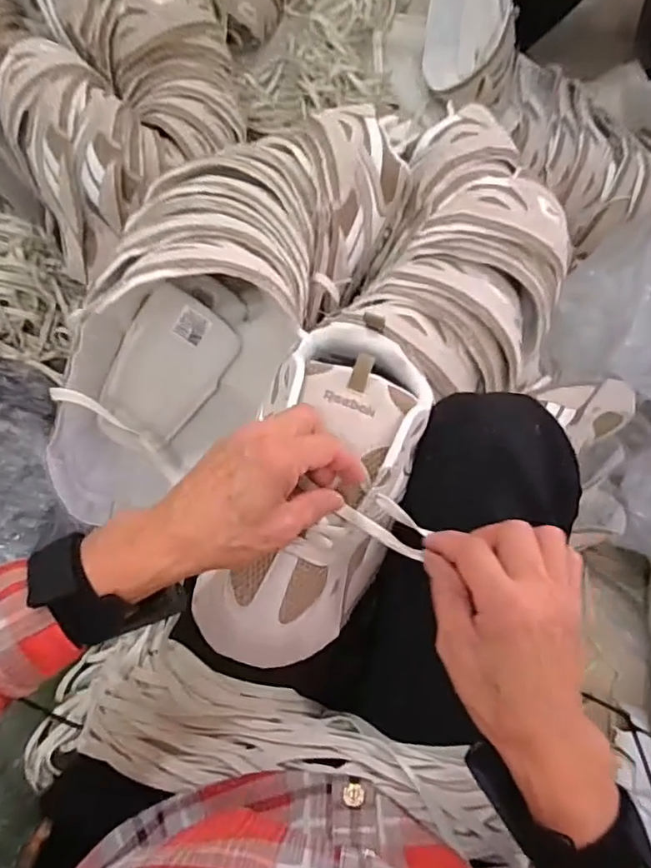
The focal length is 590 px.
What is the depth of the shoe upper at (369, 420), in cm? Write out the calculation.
Opposite edges: (389, 338), (253, 669)
Real size ≈ 24.0 cm
Size in the image = sqrt((389 - 253)^2 + (669 - 338)^2) = 358 px
Depth = focal length * real size / size in the image = 590 * 24.0 / 358 = 39.6 cm
